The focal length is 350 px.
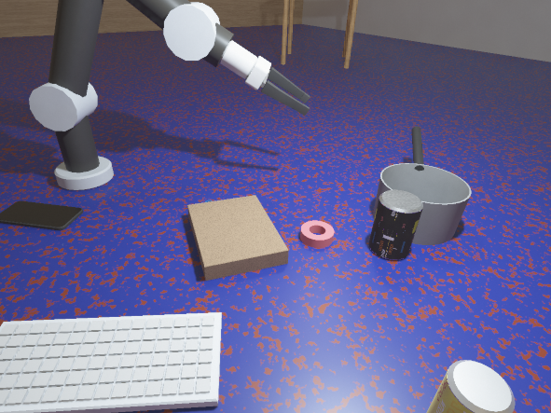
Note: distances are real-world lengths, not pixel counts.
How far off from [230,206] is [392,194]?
1.030 ft

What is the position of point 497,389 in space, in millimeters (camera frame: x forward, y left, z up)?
(307, -189, -156)

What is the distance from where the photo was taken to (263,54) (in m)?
2.426

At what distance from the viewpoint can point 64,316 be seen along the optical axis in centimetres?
51.3

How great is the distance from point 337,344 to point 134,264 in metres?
0.364

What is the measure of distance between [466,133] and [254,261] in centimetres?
100.1

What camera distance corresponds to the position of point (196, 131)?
1156 mm

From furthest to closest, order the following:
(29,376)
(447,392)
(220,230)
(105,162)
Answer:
(105,162) → (220,230) → (29,376) → (447,392)

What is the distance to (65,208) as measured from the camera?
73.6 centimetres

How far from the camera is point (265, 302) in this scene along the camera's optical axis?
21.76 inches

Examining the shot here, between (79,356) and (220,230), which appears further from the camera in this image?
(220,230)

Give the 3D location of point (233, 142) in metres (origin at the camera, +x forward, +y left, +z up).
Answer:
(1.095, 0.130, 0.199)

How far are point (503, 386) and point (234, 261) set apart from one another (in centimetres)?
38.7

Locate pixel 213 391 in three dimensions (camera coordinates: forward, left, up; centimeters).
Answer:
(41.6, 7.2, -21.7)

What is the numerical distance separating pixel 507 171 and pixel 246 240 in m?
0.797

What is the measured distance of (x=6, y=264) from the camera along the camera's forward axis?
59.9cm

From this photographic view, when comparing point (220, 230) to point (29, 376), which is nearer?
point (29, 376)

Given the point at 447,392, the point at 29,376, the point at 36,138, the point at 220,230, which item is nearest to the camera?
the point at 447,392

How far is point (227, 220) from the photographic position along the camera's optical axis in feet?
2.236

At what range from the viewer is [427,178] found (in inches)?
31.02

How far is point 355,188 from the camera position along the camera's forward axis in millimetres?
873

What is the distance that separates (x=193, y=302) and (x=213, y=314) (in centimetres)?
5.3

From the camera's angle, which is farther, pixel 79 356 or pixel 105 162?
pixel 105 162
